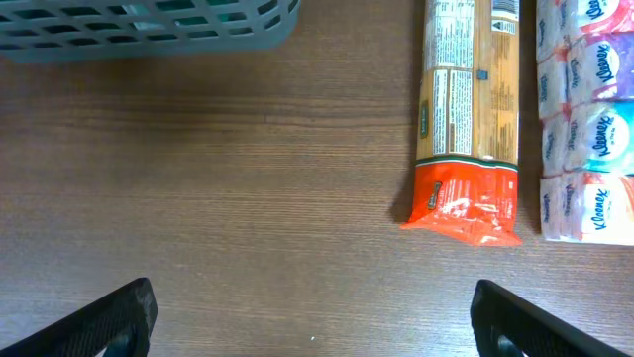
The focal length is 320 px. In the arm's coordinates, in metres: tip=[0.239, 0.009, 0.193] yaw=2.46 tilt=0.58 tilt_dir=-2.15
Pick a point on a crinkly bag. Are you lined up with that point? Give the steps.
Crinkly bag: pixel (601, 54)
Where the gripper would land: (330, 249)
Error right in the image ≈ 0.208 m
Error up in the image ≈ 0.150 m
Image right, in the arm's axes = (cos(yaw), sin(yaw)) = (cos(2.46), sin(2.46)) = (-0.777, 0.630)
Image up, in the arm's axes = (-sin(yaw), cos(yaw)) = (-0.630, -0.777)
Move = error right × image right + error up × image up = 0.208 × (-0.777, 0.630) + 0.150 × (-0.630, -0.777) = (-0.256, 0.014) m
New position = tip + move = (0.239, 0.009) + (-0.256, 0.014) = (-0.017, 0.023) m
Distance to move = √((-0.256)² + 0.014²) = 0.256 m
Lined up (within 0.02 m)? 0.256 ≥ 0.02, so no
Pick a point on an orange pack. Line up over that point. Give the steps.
Orange pack: pixel (466, 188)
Where the gripper would land: (330, 249)
Error right in the image ≈ 0.111 m
Error up in the image ≈ 0.051 m
Image right, in the arm's axes = (cos(yaw), sin(yaw)) = (cos(2.46), sin(2.46)) = (-0.777, 0.630)
Image up, in the arm's axes = (-sin(yaw), cos(yaw)) = (-0.630, -0.777)
Move = error right × image right + error up × image up = 0.111 × (-0.777, 0.630) + 0.051 × (-0.630, -0.777) = (-0.118, 0.030) m
New position = tip + move = (0.239, 0.009) + (-0.118, 0.030) = (0.121, 0.039) m
Distance to move = √((-0.118)² + 0.030²) = 0.122 m
Lined up before the move (within 0.02 m)? 0.122 ≥ 0.02, so no
